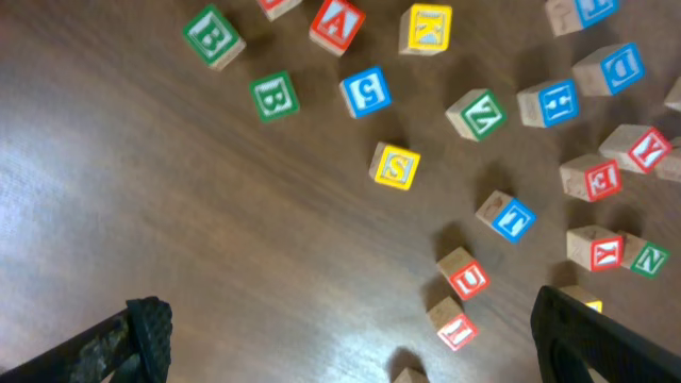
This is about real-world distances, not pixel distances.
The estimated distance from the point at (377,185) to the point at (614,59) is 21.2 cm.
The camera's distance to the point at (614,59) comes out to 26.8 cm.
From the camera's viewpoint, the farther of the point at (509,347) and the point at (605,260) is the point at (509,347).
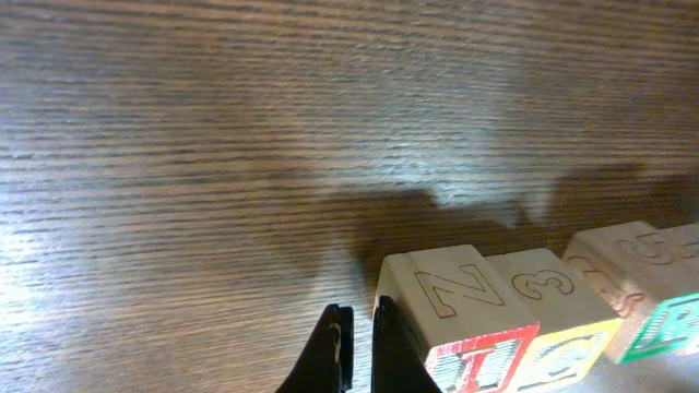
The estimated distance from the point at (438,278) to the point at (533,229) is 4.1 cm.
The camera's distance to the point at (438,278) comes out to 9.4 cm.
From the camera's viewpoint, the farther of the point at (533,229) and the point at (102,116) is the point at (533,229).
